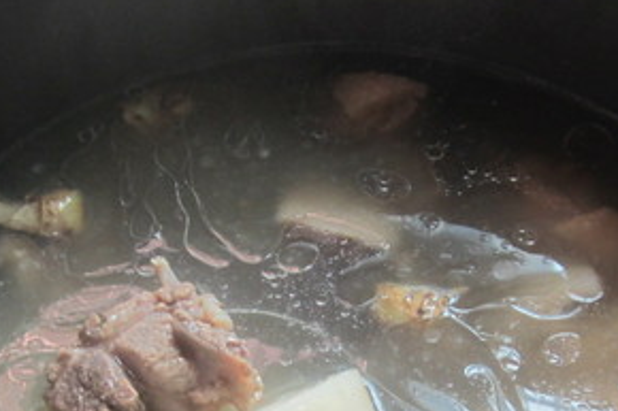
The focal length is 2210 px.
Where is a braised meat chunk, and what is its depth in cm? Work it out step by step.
Pixel: (152, 363)
Edge pixels: (45, 395), (237, 337)
Size in the image = sqrt((237 - 45)^2 + (395 - 337)^2) = 201 px
Real size: about 4.2 cm
Distance from the camera = focal length * real size / size in the image = 2210 * 4.2 / 201 = 46.2 cm
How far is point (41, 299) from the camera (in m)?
0.51
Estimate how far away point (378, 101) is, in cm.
53.2
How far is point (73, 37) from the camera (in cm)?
52.6
